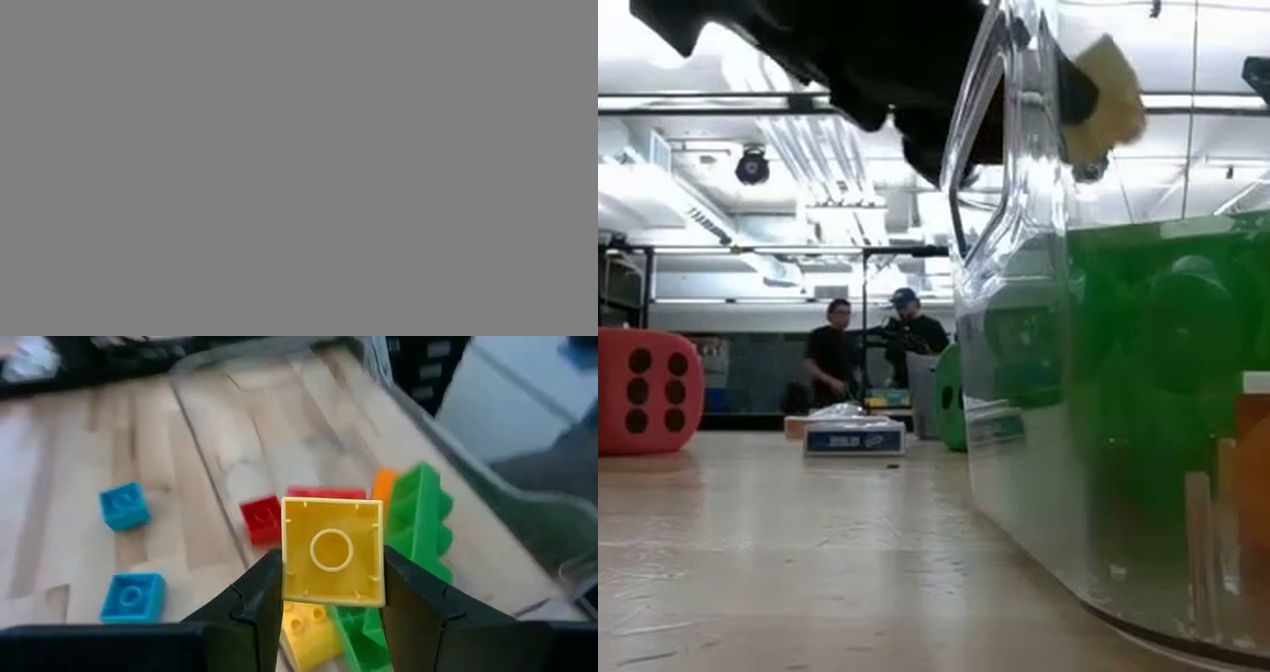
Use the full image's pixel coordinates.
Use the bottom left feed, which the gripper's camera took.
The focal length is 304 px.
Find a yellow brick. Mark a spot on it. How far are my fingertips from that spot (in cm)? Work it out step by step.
Where the fingertips would meet: at (329, 560), depth ~ 11.0 cm
Yellow brick: at (333, 553), depth ~ 9.4 cm
Forward = object depth - fingertip depth = 9.4 - 11.0 = -1.6 cm
Right of the fingertips ~ 0.0 cm
Down from the fingertips ~ -0.5 cm
Total distance = sqrt(forward**2 + right**2 + down**2) = sqrt((-1.6)**2 + 0.0**2 + (-0.5)**2) = 1.7 cm
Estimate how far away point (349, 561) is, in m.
0.093
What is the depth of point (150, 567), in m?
0.239
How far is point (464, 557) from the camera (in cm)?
24.7
